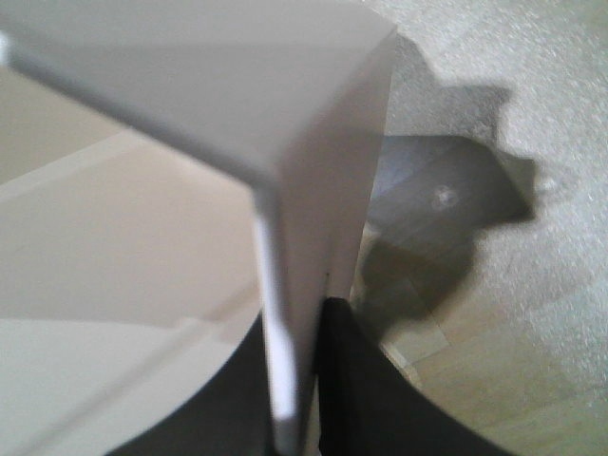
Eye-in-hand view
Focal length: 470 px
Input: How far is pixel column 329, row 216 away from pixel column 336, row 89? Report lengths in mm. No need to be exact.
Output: Looks like 28 millimetres.
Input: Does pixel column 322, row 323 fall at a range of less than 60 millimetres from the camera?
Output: no
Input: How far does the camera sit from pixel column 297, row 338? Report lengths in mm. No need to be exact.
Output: Close to 103 millimetres.
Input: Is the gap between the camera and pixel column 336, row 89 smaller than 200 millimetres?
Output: yes
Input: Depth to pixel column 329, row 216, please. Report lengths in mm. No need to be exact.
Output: I'd estimate 103 millimetres.
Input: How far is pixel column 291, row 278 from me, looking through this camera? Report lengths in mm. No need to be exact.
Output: About 73 millimetres.
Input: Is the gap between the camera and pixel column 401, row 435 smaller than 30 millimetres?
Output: no
